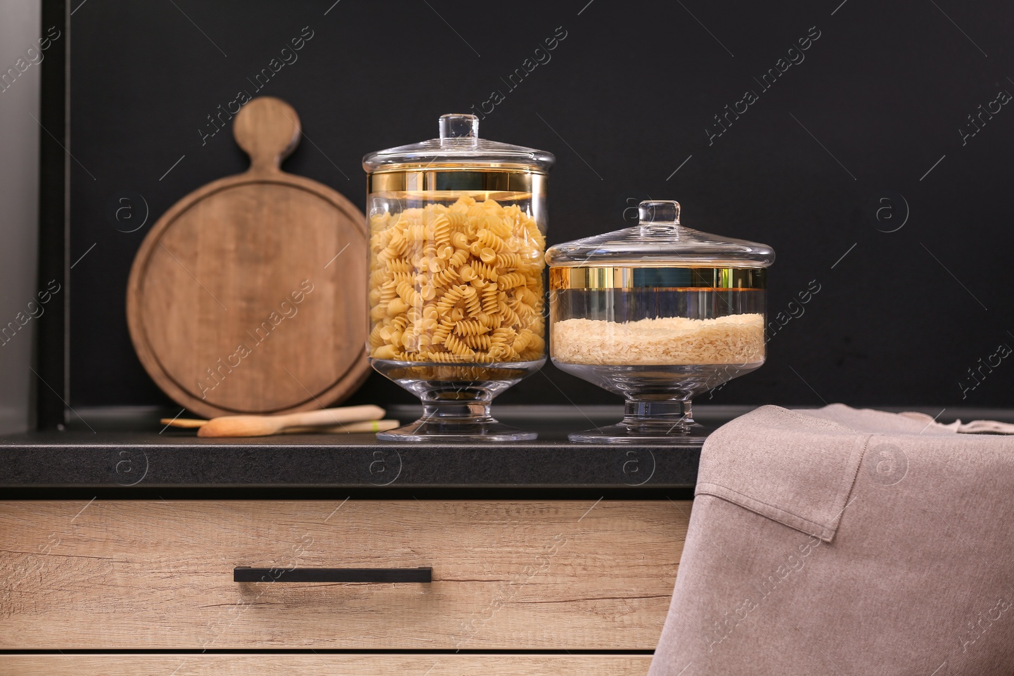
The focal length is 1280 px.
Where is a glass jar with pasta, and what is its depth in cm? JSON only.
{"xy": [457, 275], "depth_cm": 99.8}
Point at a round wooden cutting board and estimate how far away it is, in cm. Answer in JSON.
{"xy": [255, 285], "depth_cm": 120.8}
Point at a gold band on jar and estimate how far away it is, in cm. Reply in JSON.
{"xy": [655, 277], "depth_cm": 99.3}
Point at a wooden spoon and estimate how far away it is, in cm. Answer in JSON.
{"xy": [286, 422], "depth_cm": 106.9}
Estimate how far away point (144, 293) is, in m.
1.19
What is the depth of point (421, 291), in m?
1.00
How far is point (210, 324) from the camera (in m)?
1.20
